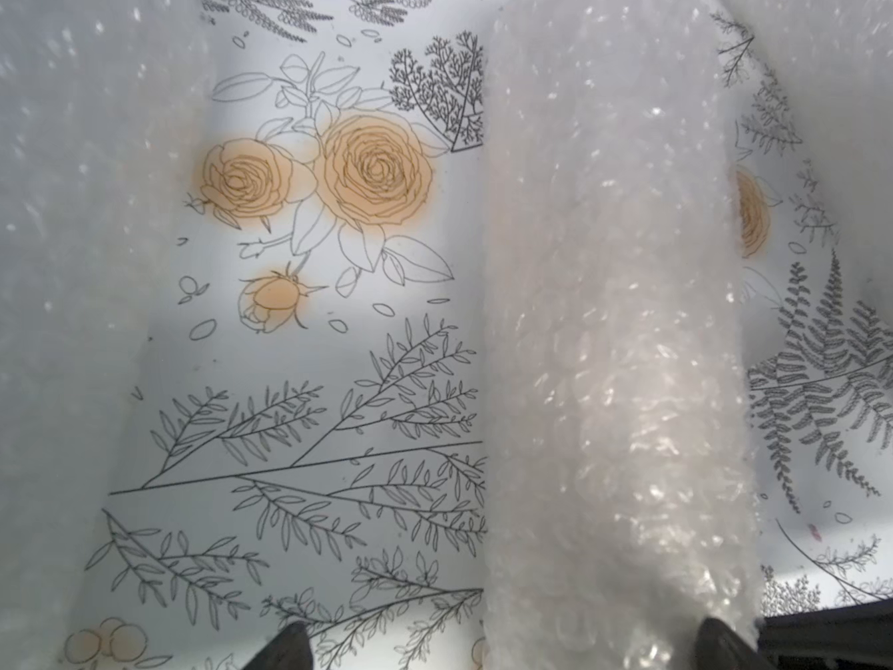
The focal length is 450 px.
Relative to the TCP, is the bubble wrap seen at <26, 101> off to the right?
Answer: No
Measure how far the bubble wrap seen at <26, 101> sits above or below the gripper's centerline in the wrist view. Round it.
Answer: Up by 4 in
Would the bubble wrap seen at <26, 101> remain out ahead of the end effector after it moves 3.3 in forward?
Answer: No
